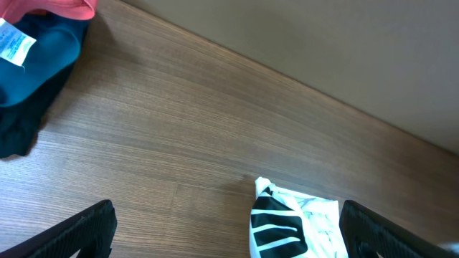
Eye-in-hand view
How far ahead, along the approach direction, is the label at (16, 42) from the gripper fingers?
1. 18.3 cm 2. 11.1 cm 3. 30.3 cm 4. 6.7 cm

1

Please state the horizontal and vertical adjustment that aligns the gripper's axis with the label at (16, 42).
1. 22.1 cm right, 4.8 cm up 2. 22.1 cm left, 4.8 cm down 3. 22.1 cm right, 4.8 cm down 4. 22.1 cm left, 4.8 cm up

4

